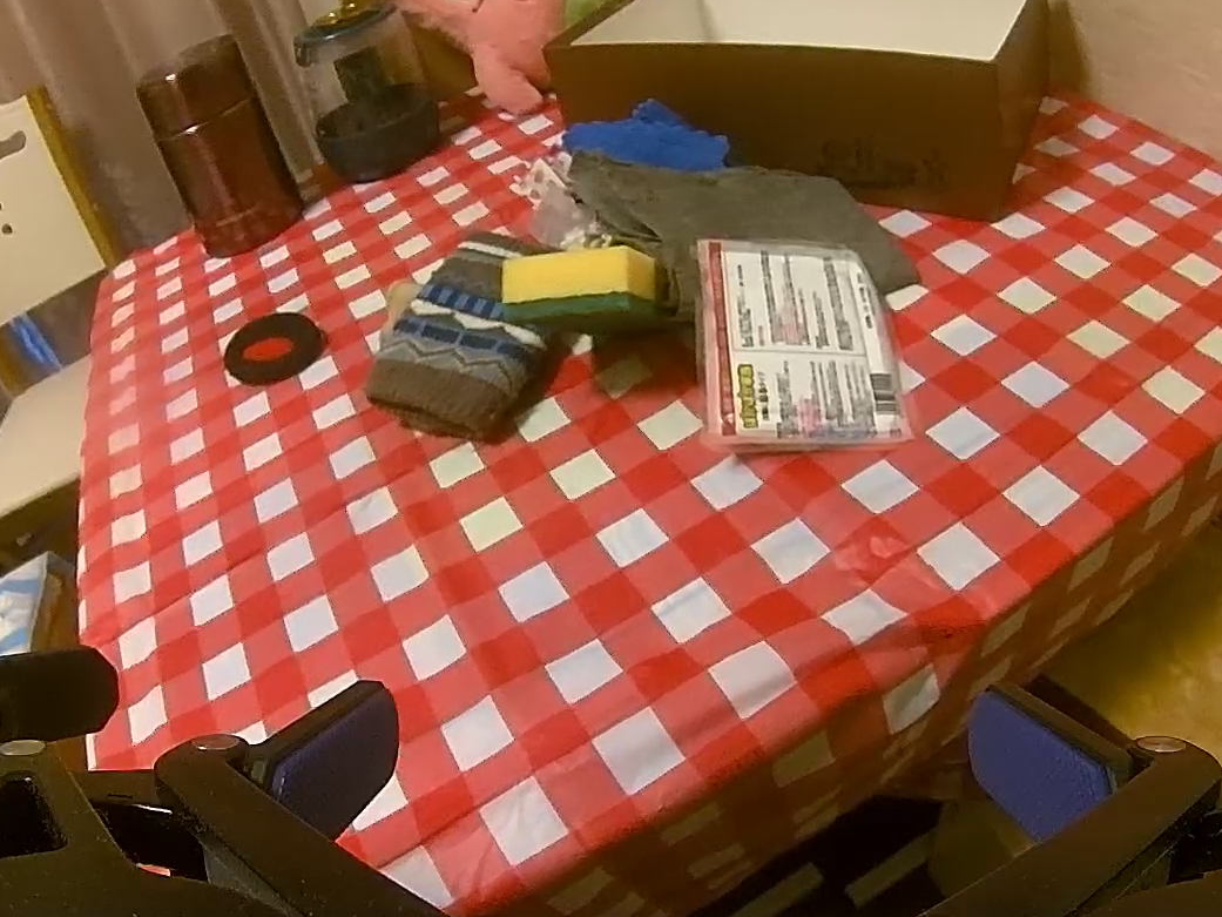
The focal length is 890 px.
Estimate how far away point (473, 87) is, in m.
0.87
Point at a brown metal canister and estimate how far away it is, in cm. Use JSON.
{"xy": [206, 115], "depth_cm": 64.0}
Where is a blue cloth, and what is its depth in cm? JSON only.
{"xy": [656, 136], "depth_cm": 55.0}
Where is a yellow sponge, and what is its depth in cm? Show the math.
Position in the image: (616, 269)
Edges: (502, 277), (660, 272)
Apparent size = √((660 - 502)² + (277 - 272)²) = 158 px
True size ≈ 8.1 cm
Depth = focal length · true size / apparent size = 890 · 8.1 / 158 = 45.6 cm
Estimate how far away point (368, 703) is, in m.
0.12
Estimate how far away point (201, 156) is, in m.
0.66
